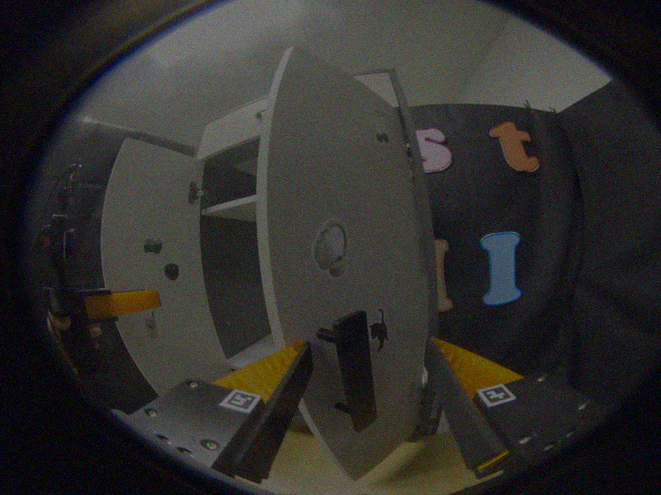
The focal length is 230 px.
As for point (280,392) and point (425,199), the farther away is point (425,199).
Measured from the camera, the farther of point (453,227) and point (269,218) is point (453,227).
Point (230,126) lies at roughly 44.8 centimeters from the camera.
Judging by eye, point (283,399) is 8.2 centimeters from the camera.
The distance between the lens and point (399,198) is 29.2 centimeters.
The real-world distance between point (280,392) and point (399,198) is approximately 28.8 centimeters.
